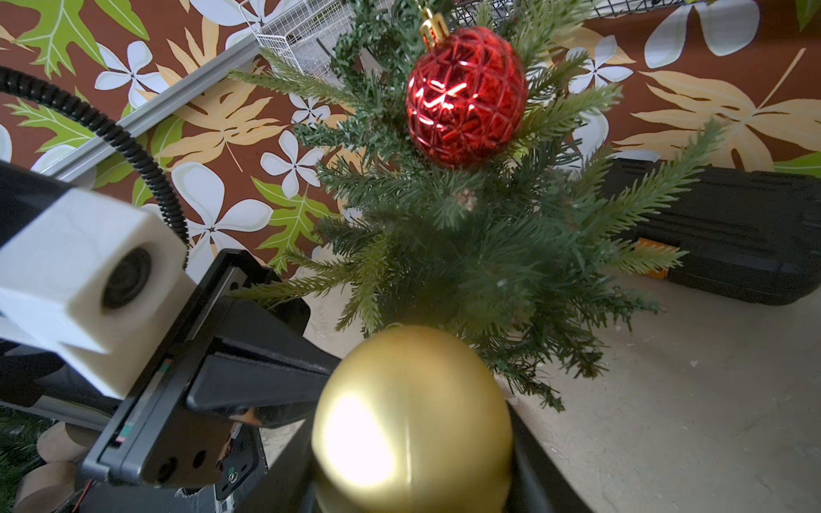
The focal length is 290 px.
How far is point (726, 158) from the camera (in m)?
0.399
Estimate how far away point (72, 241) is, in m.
0.069
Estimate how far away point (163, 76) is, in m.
0.518
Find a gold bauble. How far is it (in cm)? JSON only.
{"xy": [411, 440], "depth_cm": 6.5}
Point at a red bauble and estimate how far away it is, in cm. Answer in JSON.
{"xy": [466, 100], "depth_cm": 11.4}
